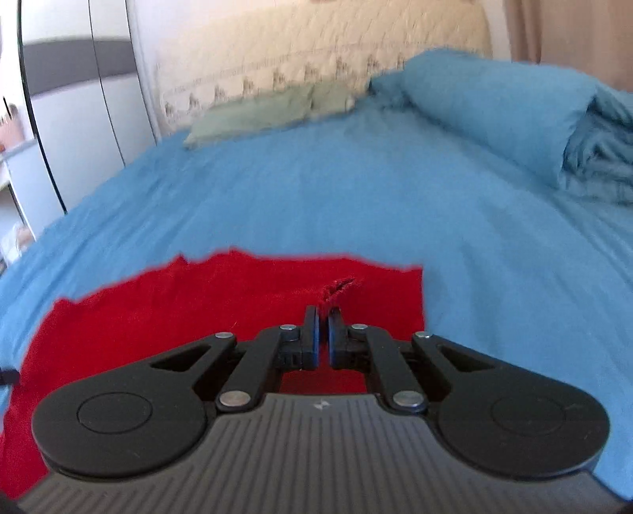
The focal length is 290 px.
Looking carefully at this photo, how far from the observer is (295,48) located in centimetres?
110.1

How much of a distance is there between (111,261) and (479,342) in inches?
19.65

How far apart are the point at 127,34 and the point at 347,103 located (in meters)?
1.405

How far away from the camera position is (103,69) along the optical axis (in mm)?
989

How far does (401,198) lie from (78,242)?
64.1cm

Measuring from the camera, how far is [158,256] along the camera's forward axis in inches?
14.97

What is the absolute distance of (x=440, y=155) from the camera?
19.57 inches

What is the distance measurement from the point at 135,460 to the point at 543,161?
1.720ft

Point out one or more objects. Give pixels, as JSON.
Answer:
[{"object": "red garment", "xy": [198, 308]}, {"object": "wardrobe", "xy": [79, 118]}]

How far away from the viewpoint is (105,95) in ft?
3.440

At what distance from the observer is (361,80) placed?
3.909ft

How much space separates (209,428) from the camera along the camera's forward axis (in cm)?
4.8

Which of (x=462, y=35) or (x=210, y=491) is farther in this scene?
(x=462, y=35)

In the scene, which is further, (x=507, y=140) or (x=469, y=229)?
(x=507, y=140)

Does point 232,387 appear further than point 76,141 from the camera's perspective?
No

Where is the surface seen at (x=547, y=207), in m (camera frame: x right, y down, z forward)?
(0.303, -0.056, 0.305)

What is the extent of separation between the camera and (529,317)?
0.189 m

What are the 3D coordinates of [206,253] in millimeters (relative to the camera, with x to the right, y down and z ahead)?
(-147, 4, 364)
